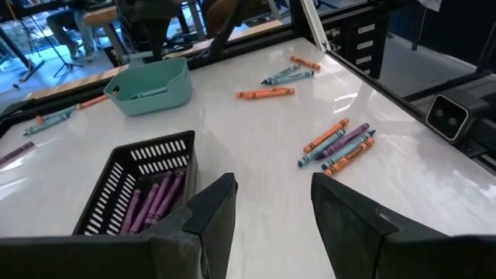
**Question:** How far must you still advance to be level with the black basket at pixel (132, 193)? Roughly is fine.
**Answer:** The black basket at pixel (132, 193) is 188 mm ahead.

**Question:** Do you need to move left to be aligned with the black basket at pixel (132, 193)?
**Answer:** yes

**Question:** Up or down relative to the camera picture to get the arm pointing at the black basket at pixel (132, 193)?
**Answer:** Down.

